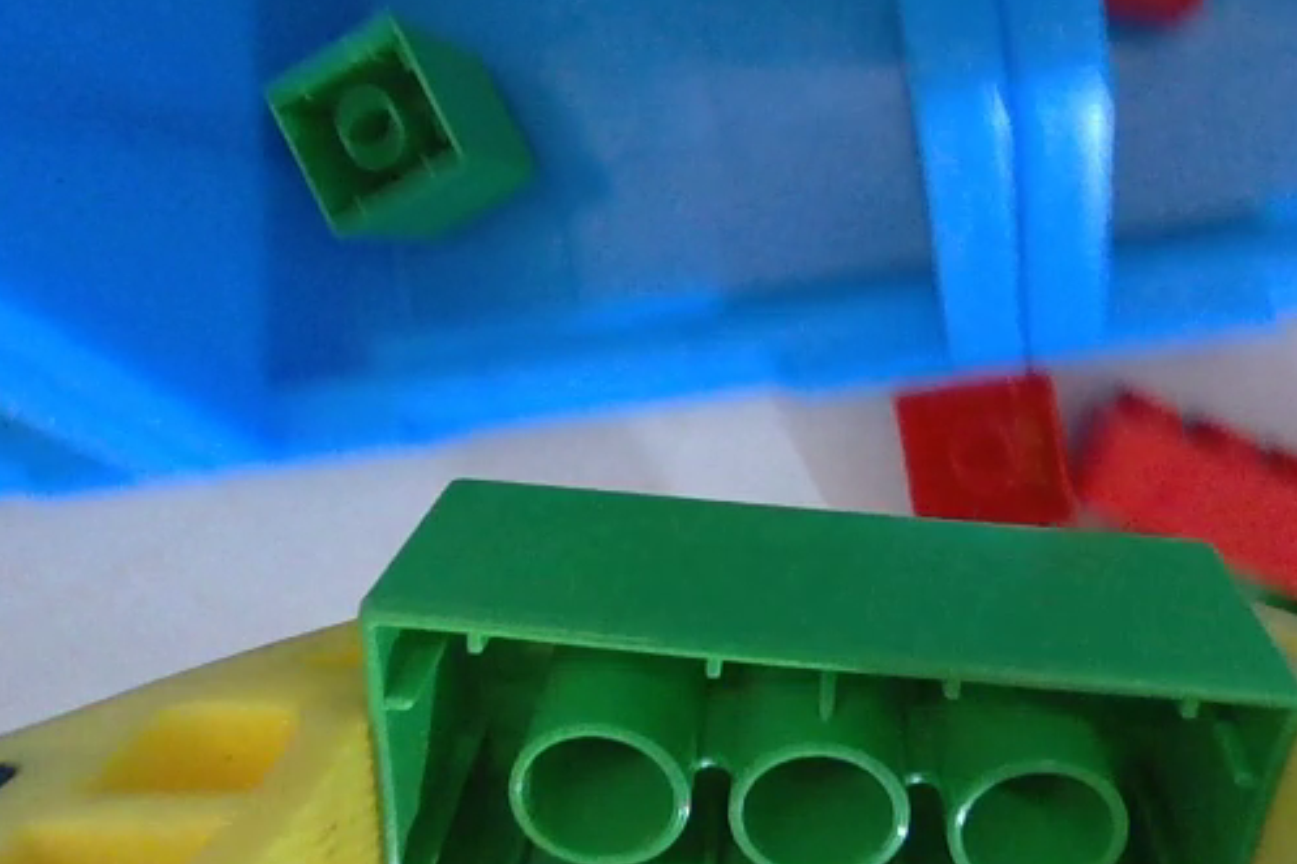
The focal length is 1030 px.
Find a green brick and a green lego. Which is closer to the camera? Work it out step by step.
Green brick: pixel (403, 137), depth ≈ 20.3 cm
Green lego: pixel (664, 708), depth ≈ 7.1 cm
Depths: 7.1 < 20.3
Answer: green lego
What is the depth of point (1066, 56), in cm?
11.6
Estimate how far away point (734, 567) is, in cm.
7.4
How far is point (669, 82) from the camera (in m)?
0.234
